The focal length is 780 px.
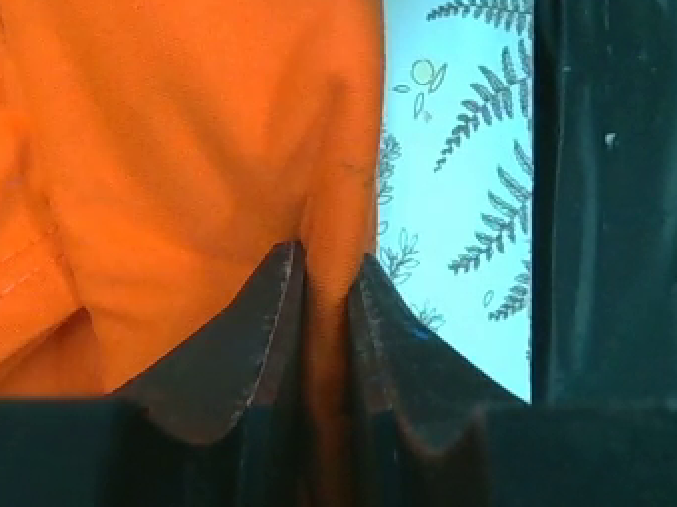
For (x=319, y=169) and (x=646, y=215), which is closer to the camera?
(x=319, y=169)

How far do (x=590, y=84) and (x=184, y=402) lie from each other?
0.659 ft

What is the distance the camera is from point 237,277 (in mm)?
138

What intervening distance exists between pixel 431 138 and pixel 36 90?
112 mm

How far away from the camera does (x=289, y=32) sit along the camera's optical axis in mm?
125

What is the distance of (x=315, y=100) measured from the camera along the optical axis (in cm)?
12.4

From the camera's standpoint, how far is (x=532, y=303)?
0.239 meters

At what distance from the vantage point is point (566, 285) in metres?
0.244

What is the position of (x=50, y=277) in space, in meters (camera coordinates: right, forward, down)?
(-0.059, 0.162, 0.005)

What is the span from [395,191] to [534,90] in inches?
2.29

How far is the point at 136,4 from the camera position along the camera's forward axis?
0.426 ft

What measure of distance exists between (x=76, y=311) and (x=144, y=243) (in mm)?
35

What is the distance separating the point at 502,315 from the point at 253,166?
0.124 metres

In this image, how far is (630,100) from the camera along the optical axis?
0.819 ft

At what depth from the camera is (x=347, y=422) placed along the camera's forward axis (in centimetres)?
11.3

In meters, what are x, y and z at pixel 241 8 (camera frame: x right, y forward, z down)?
(-0.016, 0.126, -0.041)

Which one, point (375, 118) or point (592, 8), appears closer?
point (375, 118)

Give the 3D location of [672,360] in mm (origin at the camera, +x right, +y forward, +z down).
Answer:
(110, 263, 35)

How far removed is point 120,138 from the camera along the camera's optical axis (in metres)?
0.139

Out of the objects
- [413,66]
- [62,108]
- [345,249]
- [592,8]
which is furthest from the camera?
[592,8]

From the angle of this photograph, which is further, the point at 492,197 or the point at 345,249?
the point at 492,197

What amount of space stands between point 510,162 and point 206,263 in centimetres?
12.1

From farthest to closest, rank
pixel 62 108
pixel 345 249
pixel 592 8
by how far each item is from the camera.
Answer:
pixel 592 8, pixel 62 108, pixel 345 249
